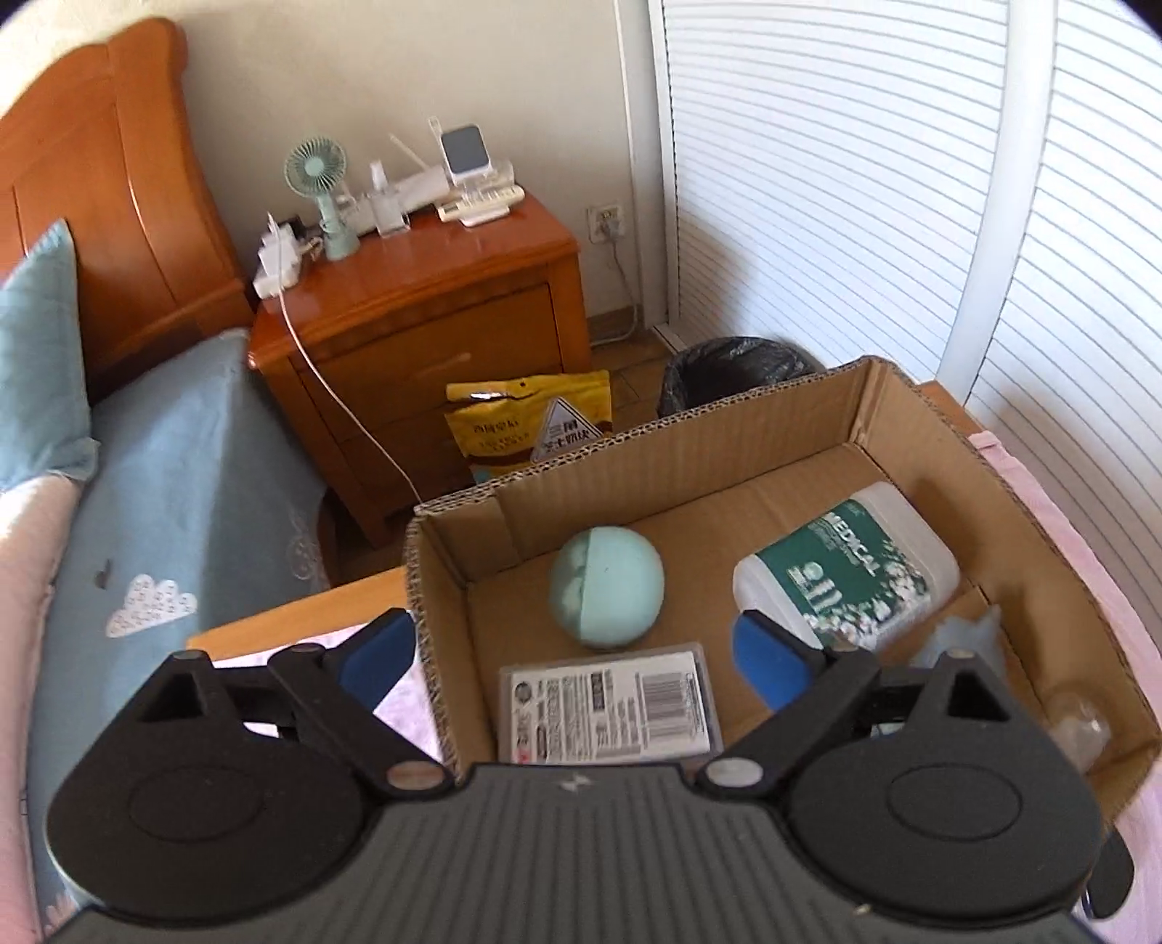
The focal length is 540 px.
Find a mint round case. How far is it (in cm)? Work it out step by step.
Location: (606, 585)
Edges: (603, 649), (609, 526)
Apparent span = sqrt((609 - 603)^2 + (649 - 526)^2) = 123 px
Actual span ≈ 5.6 cm
Depth = focal length * actual span / apparent span = 540 * 5.6 / 123 = 24.6 cm
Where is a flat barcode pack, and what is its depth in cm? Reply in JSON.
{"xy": [609, 707], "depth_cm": 20.2}
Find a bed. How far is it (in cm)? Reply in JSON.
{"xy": [166, 472], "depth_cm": 51.4}
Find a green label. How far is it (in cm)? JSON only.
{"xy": [847, 570], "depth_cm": 19.4}
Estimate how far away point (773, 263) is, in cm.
80.7
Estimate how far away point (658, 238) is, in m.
1.126
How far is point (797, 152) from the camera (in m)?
0.619
